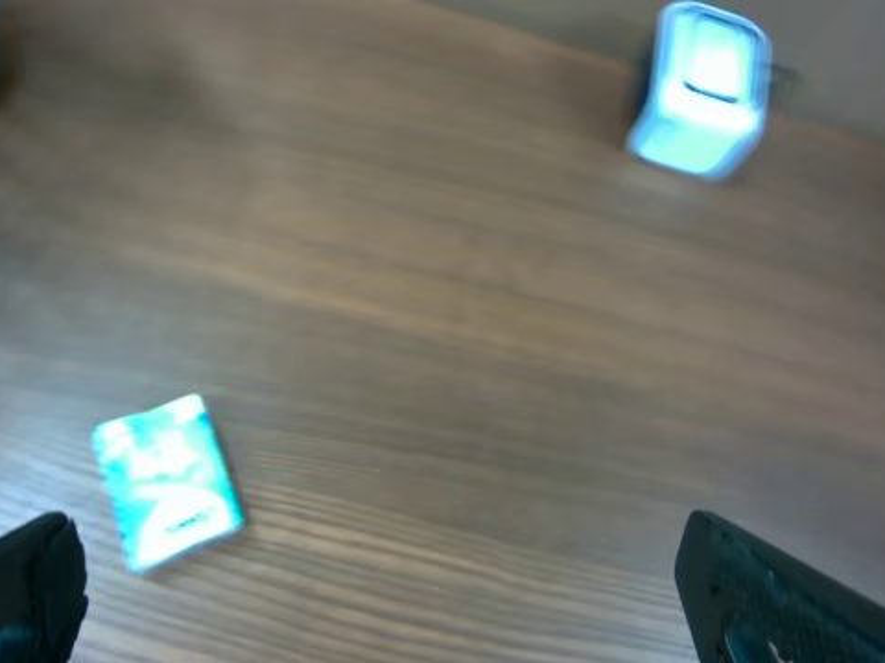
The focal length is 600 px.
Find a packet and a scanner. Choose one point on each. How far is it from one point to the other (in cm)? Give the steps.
Packet: pixel (168, 483), depth ≈ 29.6 cm
Scanner: pixel (697, 89), depth ≈ 49.6 cm
Difference in the image plane ≈ 46.3 cm
Depth difference = 49.6 - 29.6 = 20.0 cm
Straight-line distance = √(difference in the image plane² + depth difference²) = √(46.3² + 20.0²) = 50.4 cm
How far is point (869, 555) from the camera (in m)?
0.389
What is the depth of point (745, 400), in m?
0.430
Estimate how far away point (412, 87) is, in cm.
52.0
